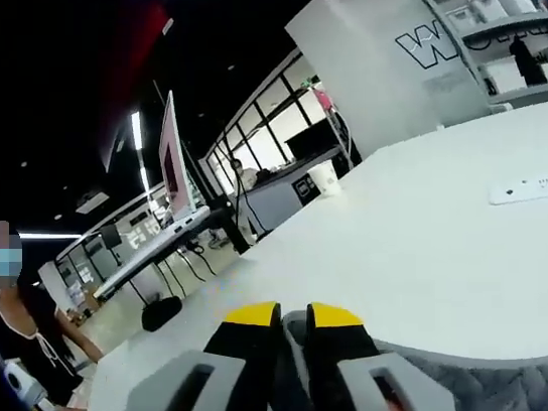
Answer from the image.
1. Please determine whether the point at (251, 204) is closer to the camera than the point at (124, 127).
no
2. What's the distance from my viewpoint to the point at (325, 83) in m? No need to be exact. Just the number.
2.2
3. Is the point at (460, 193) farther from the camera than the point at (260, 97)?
no
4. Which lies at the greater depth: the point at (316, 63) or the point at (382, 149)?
point at (316, 63)
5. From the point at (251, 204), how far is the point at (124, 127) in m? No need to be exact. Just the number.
2.2
